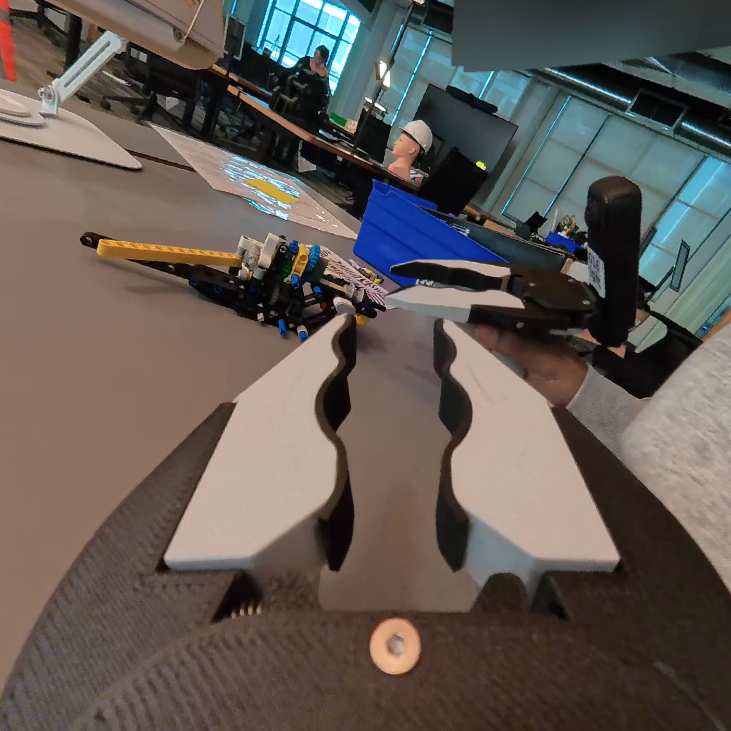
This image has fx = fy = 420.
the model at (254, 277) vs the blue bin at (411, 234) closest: The model
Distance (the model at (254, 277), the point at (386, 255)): 301 millimetres
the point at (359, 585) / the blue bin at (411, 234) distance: 460 millimetres
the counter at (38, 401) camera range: 185 millimetres
